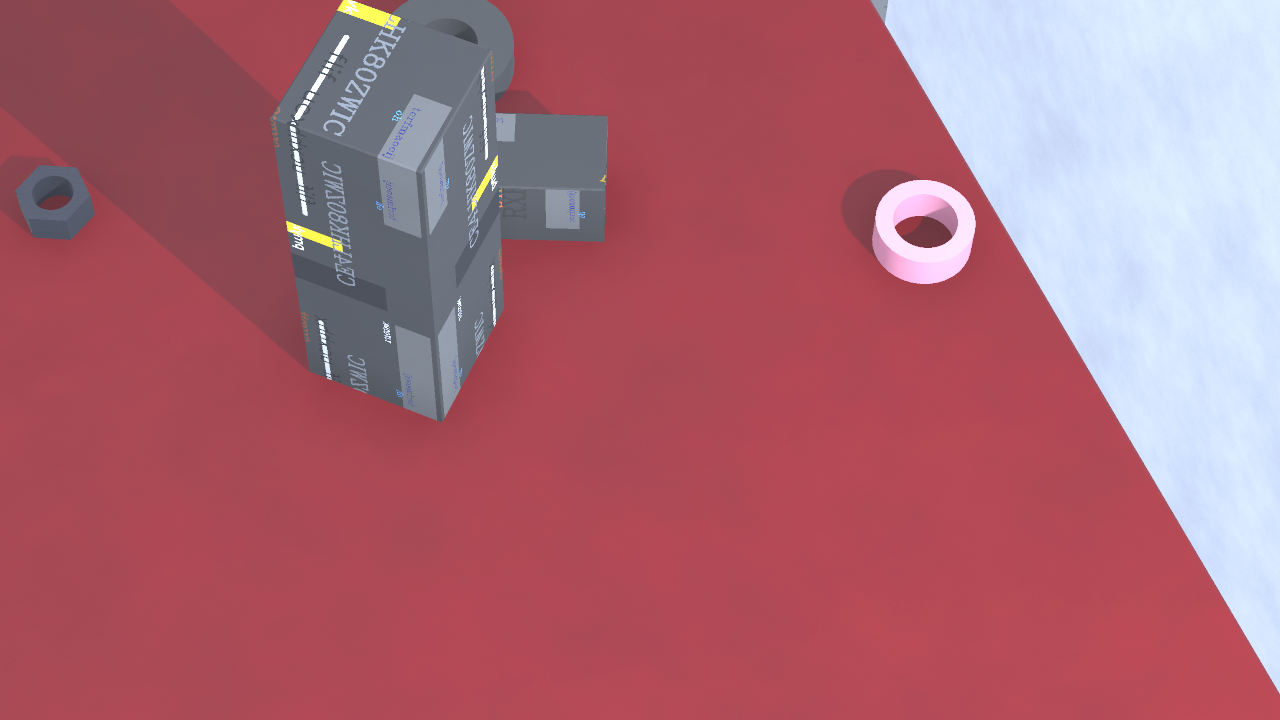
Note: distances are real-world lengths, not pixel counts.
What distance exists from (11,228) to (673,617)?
389 mm

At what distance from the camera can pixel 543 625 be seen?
1.300 m

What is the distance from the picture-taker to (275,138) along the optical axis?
1204 mm

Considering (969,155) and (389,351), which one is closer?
(389,351)

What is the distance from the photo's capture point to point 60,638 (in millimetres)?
1292

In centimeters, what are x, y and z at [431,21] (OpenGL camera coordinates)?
(-10.7, 17.3, -145.7)

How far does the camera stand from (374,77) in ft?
3.949

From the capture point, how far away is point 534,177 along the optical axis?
1.375 meters

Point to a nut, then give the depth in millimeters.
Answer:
(47, 188), 1412 millimeters

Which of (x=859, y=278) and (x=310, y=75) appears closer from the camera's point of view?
(x=310, y=75)

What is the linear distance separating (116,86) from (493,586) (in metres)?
0.347

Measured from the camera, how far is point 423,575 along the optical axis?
131.2cm

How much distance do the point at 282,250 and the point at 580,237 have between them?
147 mm

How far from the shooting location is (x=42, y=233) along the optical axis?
1.402 metres

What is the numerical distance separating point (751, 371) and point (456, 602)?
0.186 m

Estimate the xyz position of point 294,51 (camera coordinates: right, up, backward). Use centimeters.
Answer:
(-17.8, 15.9, -146.9)

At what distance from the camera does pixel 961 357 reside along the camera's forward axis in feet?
4.525

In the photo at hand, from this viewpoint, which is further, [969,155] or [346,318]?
[969,155]
